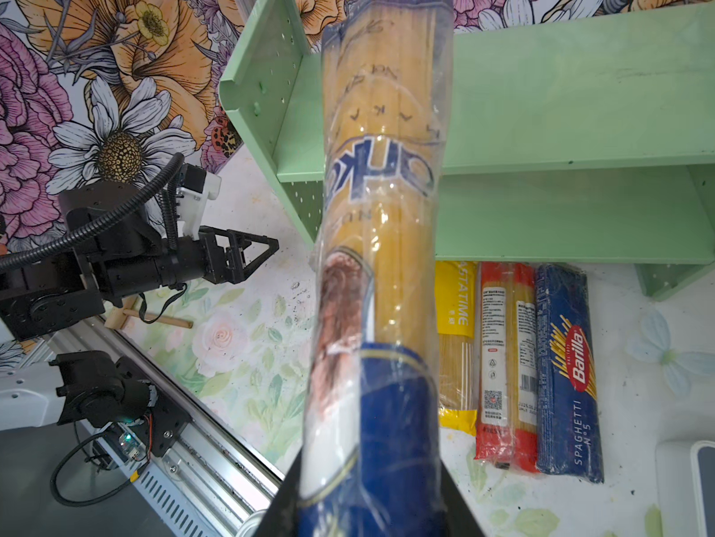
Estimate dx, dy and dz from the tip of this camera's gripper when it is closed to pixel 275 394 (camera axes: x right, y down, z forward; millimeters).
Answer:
(-136, 142, 402)

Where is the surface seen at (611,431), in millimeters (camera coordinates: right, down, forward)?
(341, 204, 381)

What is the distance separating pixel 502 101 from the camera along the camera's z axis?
300 mm

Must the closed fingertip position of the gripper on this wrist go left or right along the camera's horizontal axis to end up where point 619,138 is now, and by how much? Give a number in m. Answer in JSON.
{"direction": "right", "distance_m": 0.222}

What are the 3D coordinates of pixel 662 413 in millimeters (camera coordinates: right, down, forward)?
(408, 180, 378)

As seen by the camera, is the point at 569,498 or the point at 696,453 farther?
the point at 569,498

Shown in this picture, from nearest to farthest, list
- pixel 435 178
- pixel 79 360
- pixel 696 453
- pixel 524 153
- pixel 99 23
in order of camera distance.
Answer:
pixel 435 178
pixel 524 153
pixel 696 453
pixel 79 360
pixel 99 23

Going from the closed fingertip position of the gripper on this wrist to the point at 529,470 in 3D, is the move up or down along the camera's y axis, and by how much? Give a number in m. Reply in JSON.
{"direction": "down", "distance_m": 0.186}

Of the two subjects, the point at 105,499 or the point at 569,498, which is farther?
the point at 105,499

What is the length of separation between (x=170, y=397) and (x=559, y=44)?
717 millimetres

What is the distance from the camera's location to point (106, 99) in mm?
606

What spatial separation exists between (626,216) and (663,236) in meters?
0.04

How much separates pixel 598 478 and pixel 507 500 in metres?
0.11

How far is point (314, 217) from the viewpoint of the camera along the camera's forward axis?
0.45m

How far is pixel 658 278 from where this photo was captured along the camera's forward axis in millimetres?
423

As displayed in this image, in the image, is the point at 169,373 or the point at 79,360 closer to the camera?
the point at 79,360

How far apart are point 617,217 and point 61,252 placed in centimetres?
62.6

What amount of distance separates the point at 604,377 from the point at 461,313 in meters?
0.21

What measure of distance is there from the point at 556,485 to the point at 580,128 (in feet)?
1.30

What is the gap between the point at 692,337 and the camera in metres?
0.41

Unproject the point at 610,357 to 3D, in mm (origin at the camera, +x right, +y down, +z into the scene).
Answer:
(368, 122, 420)

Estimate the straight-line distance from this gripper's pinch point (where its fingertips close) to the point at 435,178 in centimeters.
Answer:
8.2

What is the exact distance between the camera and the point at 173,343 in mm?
577

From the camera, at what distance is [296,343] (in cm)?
52.8

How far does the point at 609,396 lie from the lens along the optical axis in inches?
15.70

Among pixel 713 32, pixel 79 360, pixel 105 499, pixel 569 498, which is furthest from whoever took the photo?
pixel 105 499

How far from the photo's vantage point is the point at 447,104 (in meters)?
0.10
